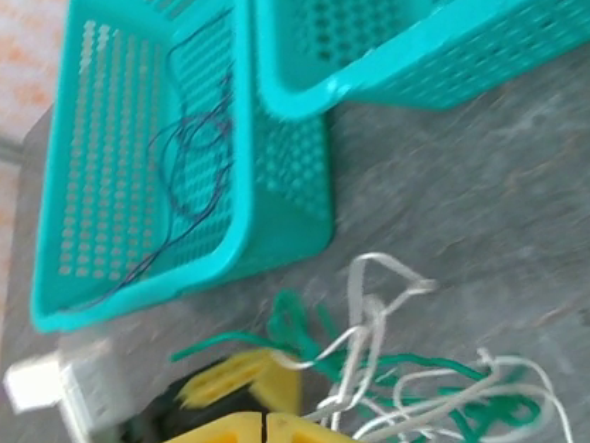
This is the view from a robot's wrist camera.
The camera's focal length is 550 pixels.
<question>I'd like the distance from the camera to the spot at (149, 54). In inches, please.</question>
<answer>21.5 in.</answer>
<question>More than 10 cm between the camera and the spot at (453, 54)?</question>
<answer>Yes.</answer>
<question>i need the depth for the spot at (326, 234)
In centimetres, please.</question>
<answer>34.7 cm.</answer>
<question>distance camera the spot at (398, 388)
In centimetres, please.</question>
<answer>29.8 cm.</answer>
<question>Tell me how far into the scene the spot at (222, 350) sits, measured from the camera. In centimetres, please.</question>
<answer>41.0 cm.</answer>
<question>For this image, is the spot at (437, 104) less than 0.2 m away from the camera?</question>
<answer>No.</answer>
